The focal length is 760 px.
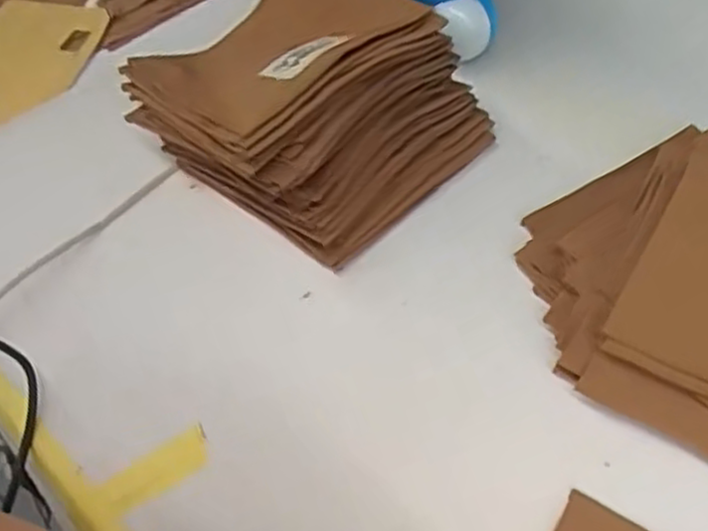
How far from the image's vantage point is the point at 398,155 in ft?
1.713

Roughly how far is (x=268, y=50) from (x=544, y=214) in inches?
8.68

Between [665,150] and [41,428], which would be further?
[665,150]

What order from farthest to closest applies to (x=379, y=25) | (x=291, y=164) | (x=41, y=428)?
1. (x=379, y=25)
2. (x=291, y=164)
3. (x=41, y=428)

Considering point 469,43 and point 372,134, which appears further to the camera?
point 469,43

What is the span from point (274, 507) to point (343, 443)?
52 mm

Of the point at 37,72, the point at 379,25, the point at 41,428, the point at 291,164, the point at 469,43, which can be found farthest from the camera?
the point at 37,72

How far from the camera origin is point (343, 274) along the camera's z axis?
494 millimetres

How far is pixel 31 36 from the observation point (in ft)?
2.292

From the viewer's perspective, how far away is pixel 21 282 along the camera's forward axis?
1.567ft

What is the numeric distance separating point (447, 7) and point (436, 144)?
11.5 cm

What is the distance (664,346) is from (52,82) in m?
0.575

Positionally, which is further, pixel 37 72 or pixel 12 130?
pixel 37 72

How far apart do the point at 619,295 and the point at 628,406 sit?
6.3 cm

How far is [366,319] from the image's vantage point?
18.76 inches

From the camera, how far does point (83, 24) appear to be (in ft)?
2.272

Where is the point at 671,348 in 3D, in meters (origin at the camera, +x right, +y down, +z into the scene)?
(0.174, 0.046, 0.406)

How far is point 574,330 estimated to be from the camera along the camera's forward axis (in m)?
0.437

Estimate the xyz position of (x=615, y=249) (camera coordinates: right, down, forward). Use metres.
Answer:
(0.161, -0.010, 0.460)

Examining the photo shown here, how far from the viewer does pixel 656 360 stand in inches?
16.01

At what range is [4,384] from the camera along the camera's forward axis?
1.499 ft

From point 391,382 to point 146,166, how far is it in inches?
9.40

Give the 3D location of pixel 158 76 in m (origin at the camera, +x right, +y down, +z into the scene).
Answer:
(-0.133, -0.129, 0.532)
